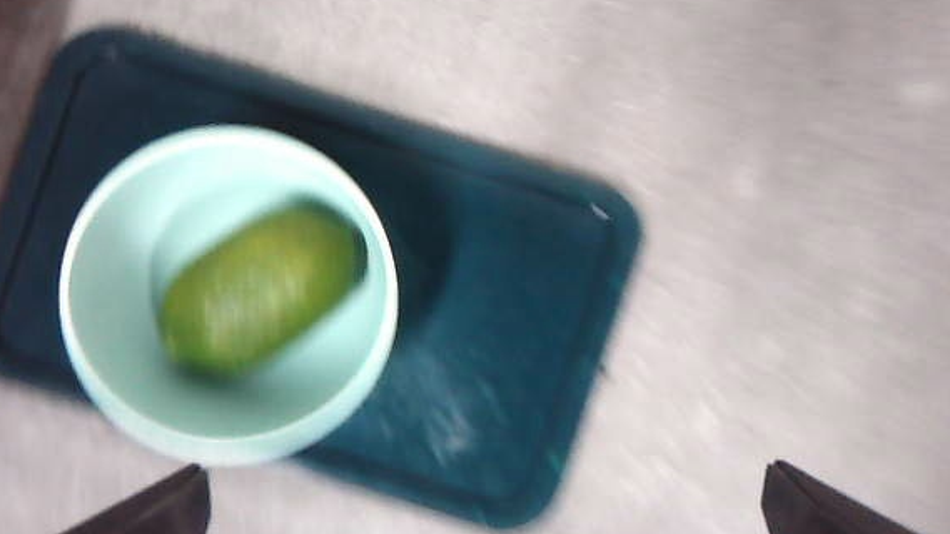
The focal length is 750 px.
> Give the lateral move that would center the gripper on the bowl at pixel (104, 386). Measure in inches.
Left 5 inches
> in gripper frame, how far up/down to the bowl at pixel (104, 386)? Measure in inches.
Down 2 inches
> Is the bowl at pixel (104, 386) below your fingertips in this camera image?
No
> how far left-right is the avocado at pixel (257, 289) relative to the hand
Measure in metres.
Left 0.09 metres
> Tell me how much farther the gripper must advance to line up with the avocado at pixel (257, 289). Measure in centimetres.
16 centimetres
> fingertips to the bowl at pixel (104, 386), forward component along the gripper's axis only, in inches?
6 inches
